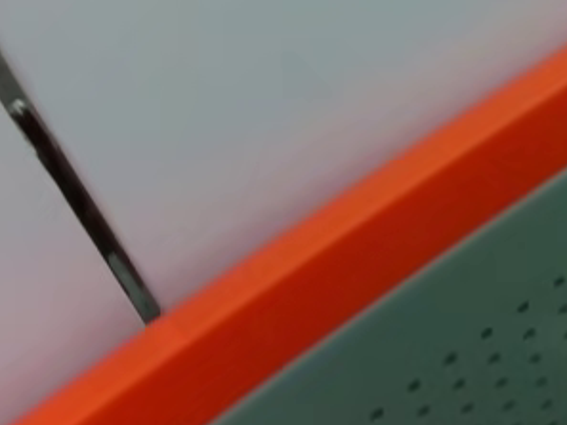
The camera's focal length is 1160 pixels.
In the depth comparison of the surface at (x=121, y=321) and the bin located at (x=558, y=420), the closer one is the surface at (x=121, y=321).
